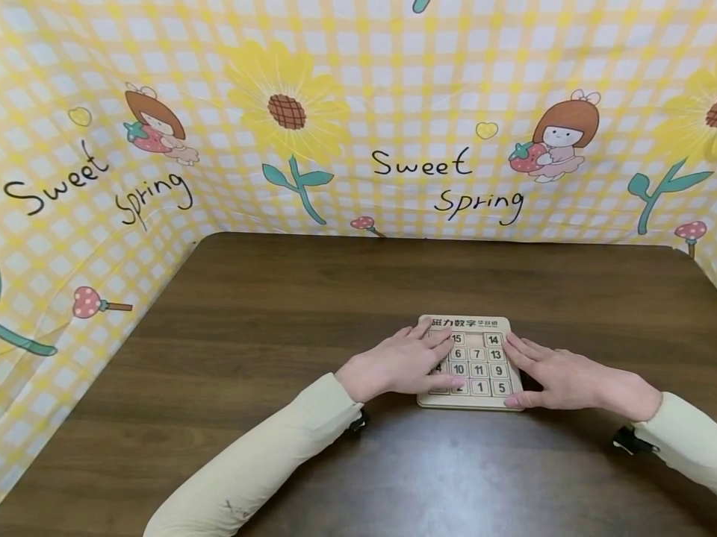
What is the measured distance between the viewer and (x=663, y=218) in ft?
2.04

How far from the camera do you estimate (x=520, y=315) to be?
58.2 centimetres

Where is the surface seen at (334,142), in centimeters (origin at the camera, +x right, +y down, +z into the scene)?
(-3.5, -21.5, 57.0)

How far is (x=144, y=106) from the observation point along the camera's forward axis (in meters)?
0.59

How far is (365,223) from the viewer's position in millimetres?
731

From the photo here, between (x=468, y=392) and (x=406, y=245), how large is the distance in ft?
1.22

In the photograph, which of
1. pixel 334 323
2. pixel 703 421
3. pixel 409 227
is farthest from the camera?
pixel 409 227

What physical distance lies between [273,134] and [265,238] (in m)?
0.29

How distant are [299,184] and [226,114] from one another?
16.0 centimetres

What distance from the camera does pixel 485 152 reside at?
54.7cm

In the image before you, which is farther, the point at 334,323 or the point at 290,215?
the point at 290,215

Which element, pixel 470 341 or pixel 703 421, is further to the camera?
pixel 470 341

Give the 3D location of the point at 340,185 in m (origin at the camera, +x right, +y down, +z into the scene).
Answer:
(-0.029, -0.161, 0.646)

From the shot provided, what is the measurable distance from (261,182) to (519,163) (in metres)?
0.45

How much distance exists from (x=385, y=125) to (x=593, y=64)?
0.930 feet

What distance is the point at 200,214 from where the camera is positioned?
0.82 metres

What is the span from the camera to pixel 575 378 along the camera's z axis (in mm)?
404

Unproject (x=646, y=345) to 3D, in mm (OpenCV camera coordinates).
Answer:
(445, 133, 516)

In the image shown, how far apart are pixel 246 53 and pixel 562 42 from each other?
401mm

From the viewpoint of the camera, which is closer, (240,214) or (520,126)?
(520,126)

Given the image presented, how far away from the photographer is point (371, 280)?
2.243 feet

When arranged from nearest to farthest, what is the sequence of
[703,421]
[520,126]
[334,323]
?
[703,421], [520,126], [334,323]

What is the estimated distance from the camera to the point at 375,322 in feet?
1.99
